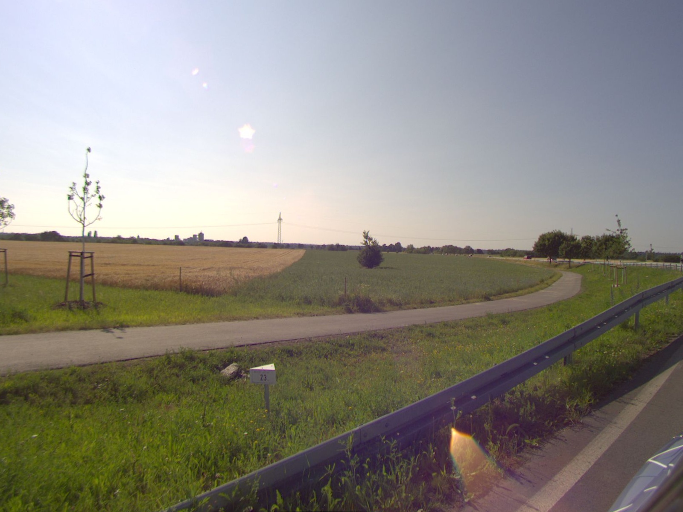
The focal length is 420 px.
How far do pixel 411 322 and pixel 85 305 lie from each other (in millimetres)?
10378

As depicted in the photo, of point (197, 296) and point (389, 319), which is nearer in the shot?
point (389, 319)

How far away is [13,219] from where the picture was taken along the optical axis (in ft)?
66.1

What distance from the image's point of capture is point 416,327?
12222mm

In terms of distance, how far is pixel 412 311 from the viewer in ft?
56.9

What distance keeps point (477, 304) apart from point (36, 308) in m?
19.0

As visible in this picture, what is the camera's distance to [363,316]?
48.0ft

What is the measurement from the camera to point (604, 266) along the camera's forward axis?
76619 millimetres

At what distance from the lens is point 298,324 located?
11.7 meters

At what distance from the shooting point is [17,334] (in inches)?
343

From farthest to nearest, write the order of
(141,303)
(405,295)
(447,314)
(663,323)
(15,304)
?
(405,295) → (447,314) → (141,303) → (15,304) → (663,323)

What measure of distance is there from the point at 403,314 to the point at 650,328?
8422 mm

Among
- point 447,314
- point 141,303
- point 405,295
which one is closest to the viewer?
point 141,303

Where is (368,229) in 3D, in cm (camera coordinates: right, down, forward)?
(481, -450, 7616)

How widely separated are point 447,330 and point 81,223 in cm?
1205

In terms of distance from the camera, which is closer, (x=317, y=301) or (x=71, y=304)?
(x=71, y=304)

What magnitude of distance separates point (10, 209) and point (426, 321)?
2021 centimetres

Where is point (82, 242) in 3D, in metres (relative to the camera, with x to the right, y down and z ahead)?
(-8.36, -0.43, 13.28)

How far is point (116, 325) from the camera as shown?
9900 millimetres

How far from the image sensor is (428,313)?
16.8 m

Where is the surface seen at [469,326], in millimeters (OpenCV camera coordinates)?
(4120, 2169, 13850)

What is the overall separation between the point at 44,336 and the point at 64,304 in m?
5.27

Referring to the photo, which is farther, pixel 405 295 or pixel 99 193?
pixel 405 295
